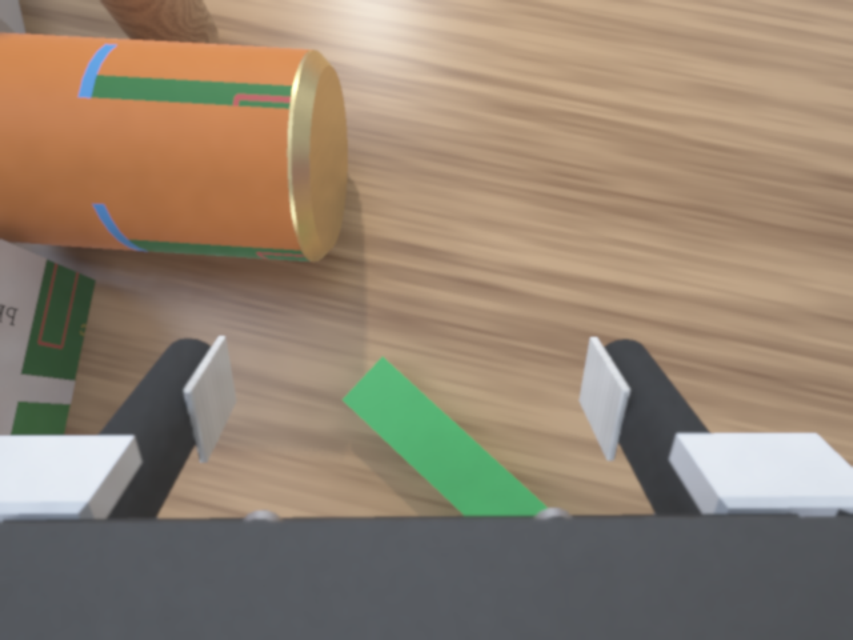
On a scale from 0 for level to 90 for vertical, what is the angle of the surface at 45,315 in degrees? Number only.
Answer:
90
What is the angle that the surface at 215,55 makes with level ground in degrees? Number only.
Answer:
31
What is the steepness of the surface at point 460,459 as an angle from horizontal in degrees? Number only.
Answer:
0
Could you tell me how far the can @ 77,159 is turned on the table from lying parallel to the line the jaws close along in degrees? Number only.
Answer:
4
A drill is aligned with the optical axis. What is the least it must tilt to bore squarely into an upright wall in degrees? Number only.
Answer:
79
